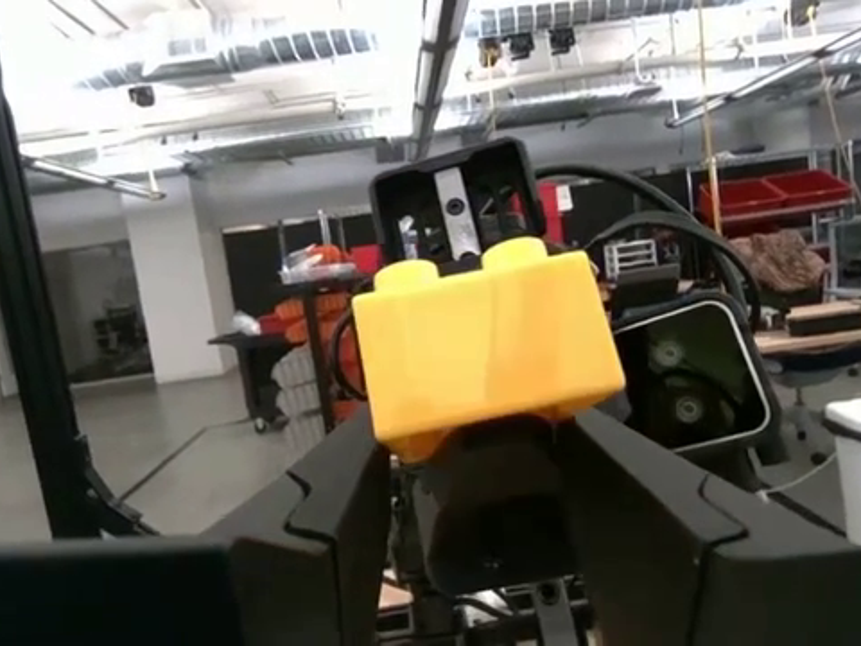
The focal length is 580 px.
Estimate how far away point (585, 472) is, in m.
0.089
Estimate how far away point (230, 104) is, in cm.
424.4
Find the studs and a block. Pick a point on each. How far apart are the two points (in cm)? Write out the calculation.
Studs: at (515, 255), depth ≈ 8.9 cm
Block: at (485, 338), depth ≈ 8.5 cm
Difference in the image plane ≈ 1.3 cm
Depth difference = 8.9 - 8.5 = 0.4 cm
Distance = √(difference in the image plane² + depth difference²) = √(1.3² + 0.4²) = 1.4 cm
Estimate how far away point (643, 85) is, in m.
4.622
